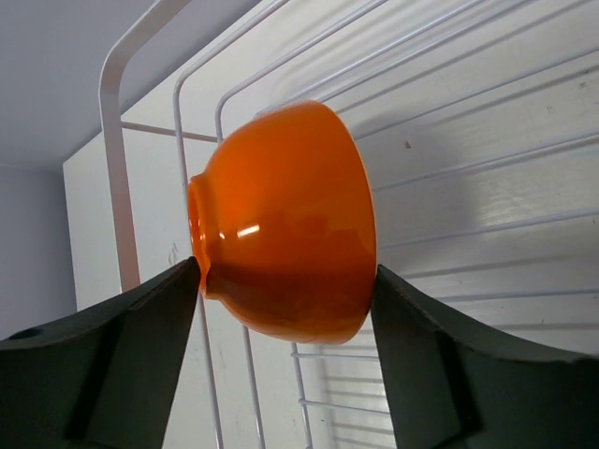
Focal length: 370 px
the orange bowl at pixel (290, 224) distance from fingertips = 3.1 centimeters.
